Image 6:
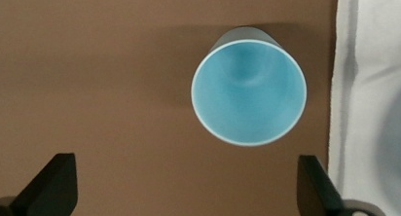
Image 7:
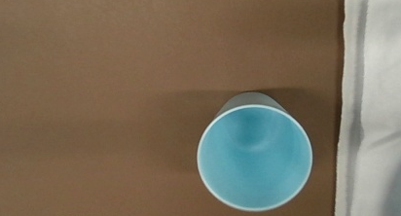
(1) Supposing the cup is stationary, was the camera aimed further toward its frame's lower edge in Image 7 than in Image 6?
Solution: No.
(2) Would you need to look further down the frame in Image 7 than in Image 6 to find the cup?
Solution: Yes.
